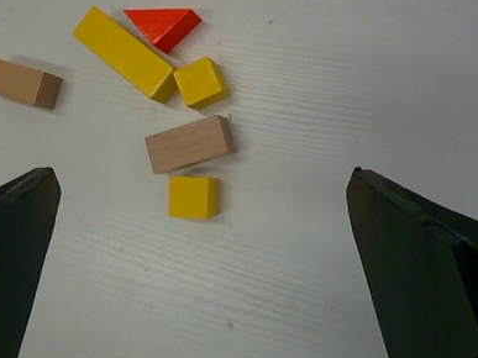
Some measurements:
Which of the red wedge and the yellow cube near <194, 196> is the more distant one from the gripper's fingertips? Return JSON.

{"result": "red wedge"}

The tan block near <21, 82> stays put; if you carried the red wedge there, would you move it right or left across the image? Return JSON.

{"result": "left"}

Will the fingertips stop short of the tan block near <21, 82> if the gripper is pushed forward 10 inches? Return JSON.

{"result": false}

